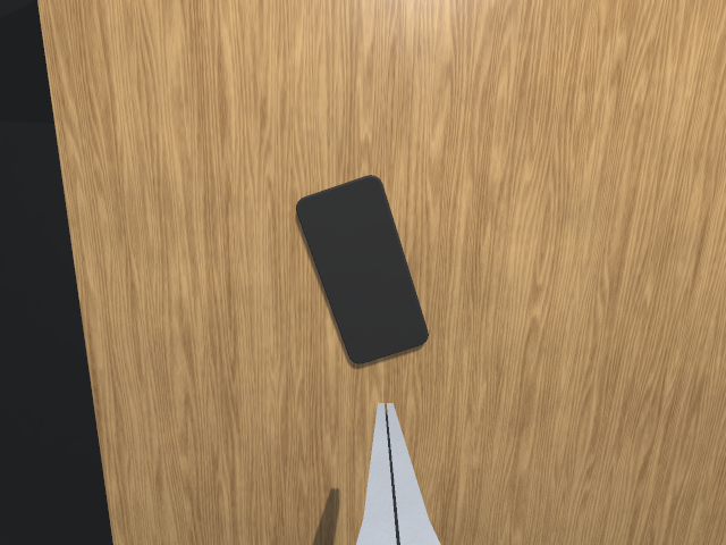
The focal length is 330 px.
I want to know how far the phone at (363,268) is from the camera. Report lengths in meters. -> Relative to the camera, the phone at (363,268) sits at a depth of 0.273 meters.
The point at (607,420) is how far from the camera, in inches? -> The point at (607,420) is at a depth of 12.3 inches.
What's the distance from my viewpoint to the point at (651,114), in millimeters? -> The estimated depth of the point at (651,114) from the camera is 262 millimeters.
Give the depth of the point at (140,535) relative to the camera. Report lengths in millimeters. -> Relative to the camera, the point at (140,535) sits at a depth of 328 millimeters.
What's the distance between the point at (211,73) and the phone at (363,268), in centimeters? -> The point at (211,73) and the phone at (363,268) sit about 18.8 centimeters from each other.
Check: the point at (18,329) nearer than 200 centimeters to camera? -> yes
